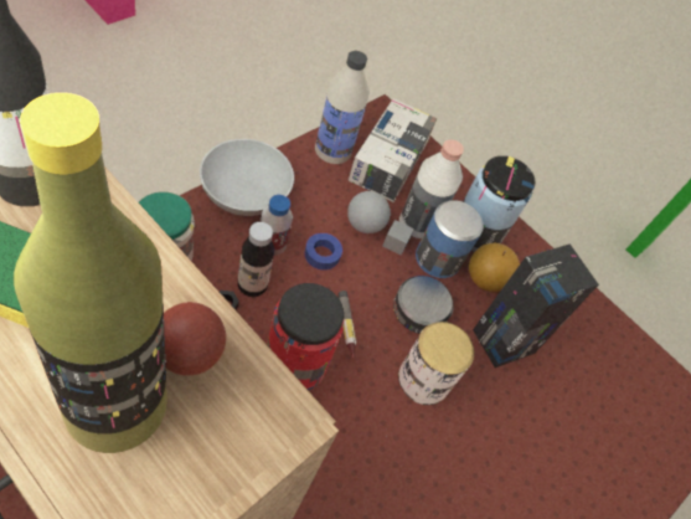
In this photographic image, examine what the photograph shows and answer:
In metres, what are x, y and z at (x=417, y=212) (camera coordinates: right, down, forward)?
(0.112, -0.073, 1.081)

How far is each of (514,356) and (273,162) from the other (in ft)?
1.575

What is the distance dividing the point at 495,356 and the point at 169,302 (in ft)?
1.878

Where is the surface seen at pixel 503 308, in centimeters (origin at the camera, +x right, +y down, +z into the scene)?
(21.7, 6.7, 96.0)

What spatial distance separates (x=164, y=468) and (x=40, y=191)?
10.70 inches

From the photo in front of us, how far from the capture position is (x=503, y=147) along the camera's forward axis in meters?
2.542

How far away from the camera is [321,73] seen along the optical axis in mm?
2576

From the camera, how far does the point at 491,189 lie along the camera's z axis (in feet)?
3.343

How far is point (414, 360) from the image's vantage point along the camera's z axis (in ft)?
2.971

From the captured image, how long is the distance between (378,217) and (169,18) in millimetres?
1888

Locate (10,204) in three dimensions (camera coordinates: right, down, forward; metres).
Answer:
(-0.294, -0.049, 0.600)

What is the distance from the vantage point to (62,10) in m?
2.500

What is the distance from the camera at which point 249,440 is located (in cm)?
52.7

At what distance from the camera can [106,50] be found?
7.968ft

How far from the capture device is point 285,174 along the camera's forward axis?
1.103 m

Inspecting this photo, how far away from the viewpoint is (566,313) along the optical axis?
93.2cm
